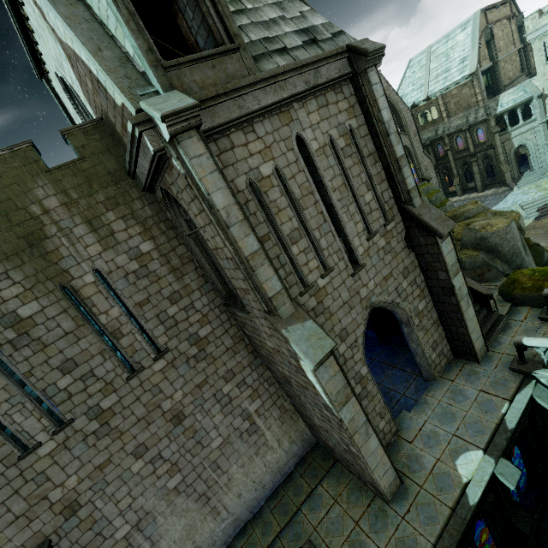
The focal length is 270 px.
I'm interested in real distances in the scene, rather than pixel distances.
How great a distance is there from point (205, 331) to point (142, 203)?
4.99 m

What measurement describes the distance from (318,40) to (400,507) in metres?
14.6

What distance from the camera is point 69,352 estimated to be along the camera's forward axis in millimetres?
8242

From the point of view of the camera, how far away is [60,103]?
12227 millimetres

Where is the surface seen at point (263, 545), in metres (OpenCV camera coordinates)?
(-0.37, 9.31, 9.38)

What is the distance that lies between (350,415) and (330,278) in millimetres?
4025

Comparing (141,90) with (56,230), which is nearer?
(141,90)

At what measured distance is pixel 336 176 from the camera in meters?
8.75

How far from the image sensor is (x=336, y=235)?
28.8 feet

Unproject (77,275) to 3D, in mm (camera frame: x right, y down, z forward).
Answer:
(-5939, 39, 8281)

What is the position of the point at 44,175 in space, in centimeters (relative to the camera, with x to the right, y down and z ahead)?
(-659, -281, 786)

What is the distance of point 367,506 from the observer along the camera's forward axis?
353 inches

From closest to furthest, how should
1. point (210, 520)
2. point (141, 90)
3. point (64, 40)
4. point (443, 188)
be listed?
point (141, 90) < point (64, 40) < point (210, 520) < point (443, 188)

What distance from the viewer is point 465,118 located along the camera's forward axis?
36.0 meters

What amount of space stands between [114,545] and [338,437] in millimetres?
7738

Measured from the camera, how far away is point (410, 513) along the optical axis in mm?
8312

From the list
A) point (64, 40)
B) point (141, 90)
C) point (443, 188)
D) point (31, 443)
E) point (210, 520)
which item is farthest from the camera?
point (443, 188)

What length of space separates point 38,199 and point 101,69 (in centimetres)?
421

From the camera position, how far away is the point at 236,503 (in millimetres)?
10234

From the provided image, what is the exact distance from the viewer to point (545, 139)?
33156 mm

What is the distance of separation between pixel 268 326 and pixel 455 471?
7.62 metres

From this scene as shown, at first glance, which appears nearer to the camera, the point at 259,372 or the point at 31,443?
the point at 31,443

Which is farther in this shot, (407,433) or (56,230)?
(407,433)
